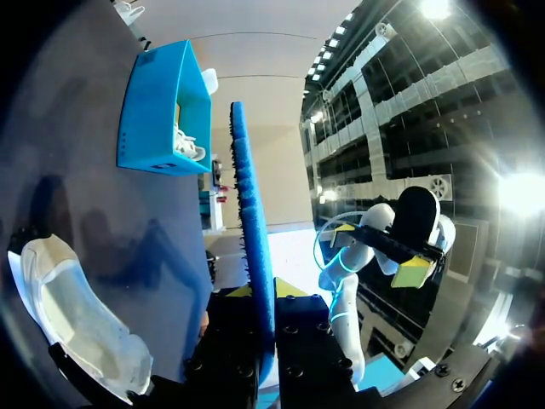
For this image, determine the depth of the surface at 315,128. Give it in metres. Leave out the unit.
6.52
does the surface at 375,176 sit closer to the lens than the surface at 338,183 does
yes
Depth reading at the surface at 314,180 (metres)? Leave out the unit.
6.94
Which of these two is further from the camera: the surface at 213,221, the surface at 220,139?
surface at 220,139
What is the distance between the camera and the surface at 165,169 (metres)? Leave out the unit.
0.42
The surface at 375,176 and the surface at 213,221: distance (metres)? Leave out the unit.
4.25
